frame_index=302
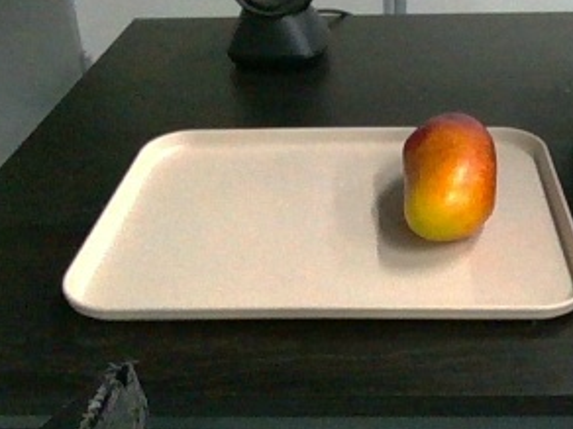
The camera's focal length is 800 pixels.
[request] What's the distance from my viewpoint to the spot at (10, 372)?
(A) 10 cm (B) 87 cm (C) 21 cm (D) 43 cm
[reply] D
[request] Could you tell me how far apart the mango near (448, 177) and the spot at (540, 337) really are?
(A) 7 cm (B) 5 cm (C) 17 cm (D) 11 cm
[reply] D
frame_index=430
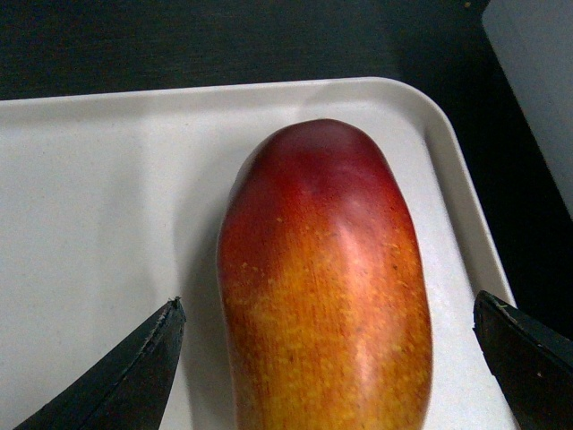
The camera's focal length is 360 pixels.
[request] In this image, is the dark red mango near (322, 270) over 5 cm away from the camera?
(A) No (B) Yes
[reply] B
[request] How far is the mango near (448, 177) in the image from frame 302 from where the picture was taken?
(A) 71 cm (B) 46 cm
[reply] B
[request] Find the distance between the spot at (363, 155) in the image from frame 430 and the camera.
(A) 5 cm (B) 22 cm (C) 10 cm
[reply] C
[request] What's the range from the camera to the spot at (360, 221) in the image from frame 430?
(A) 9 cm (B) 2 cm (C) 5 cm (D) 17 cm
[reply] A
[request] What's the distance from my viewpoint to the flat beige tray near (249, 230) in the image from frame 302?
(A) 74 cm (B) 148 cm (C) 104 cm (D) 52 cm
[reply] D
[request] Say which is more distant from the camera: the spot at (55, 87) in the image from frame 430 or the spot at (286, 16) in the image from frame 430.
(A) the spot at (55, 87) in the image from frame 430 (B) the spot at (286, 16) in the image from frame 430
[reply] B
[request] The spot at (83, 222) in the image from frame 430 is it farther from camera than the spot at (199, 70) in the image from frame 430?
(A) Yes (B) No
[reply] B
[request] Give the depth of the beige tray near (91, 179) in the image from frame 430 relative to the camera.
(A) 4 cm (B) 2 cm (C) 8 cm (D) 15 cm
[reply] D
